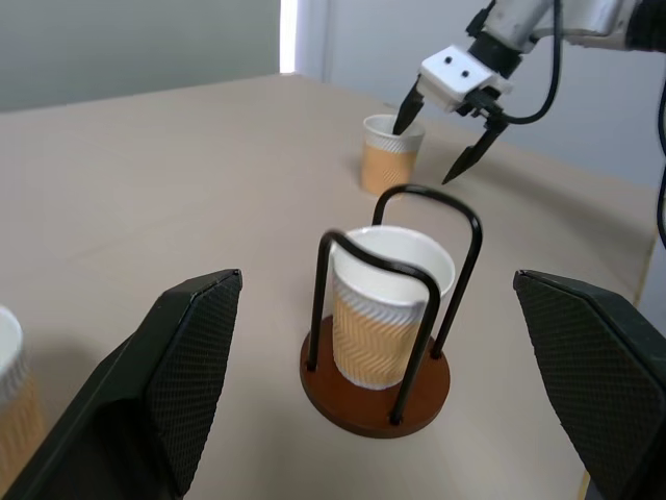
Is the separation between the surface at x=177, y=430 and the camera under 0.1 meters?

yes

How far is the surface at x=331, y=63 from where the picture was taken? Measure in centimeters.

96.7

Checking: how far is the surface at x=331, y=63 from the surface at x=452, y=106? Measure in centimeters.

67.4

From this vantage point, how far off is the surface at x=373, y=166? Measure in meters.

0.472

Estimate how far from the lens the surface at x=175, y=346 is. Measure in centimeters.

6.6

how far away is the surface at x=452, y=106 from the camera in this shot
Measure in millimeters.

381

